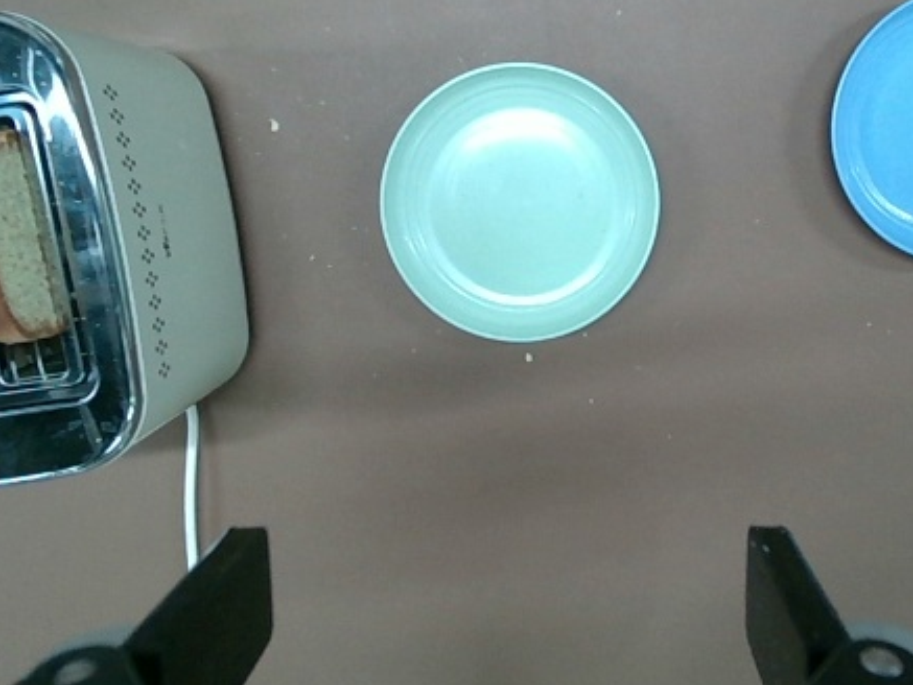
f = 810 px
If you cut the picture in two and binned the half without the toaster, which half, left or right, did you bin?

right

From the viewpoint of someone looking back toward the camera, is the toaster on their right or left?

right

